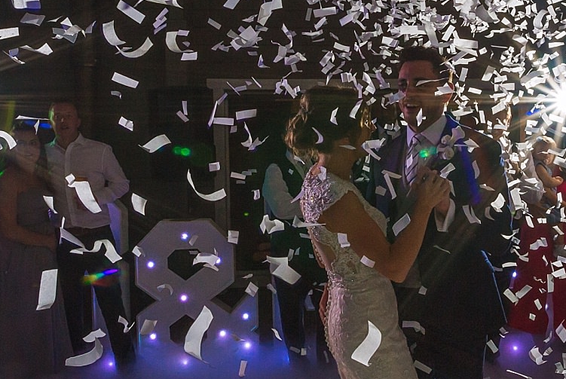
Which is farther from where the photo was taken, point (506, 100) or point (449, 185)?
point (506, 100)

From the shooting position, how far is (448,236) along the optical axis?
199 cm

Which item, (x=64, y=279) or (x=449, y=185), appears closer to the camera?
(x=449, y=185)

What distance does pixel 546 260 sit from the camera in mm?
3899

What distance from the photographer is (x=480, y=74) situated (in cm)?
526

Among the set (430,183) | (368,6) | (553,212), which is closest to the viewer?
(430,183)

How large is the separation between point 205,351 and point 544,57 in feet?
12.1

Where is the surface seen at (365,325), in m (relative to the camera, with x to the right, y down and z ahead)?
(0.24, 0.39, 1.86)

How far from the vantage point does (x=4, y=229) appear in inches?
149

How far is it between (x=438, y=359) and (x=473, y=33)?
12.1 feet

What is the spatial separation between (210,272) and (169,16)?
2.23 metres

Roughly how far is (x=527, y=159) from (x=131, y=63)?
3487mm

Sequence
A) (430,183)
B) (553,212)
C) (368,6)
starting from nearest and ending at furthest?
(430,183) < (553,212) < (368,6)

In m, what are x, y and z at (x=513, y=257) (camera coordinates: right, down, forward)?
(1.48, 0.43, 4.00)

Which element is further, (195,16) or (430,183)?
(195,16)

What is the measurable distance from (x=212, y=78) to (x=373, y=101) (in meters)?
2.88

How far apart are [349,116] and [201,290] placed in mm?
3236

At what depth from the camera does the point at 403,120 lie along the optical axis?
7.56 feet

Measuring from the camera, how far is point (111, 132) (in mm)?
5638

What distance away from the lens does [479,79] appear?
17.2 ft

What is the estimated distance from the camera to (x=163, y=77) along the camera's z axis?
5.63 metres

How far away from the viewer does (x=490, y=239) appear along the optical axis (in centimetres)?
198

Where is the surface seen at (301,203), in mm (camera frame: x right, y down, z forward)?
(60, 39, 1917)
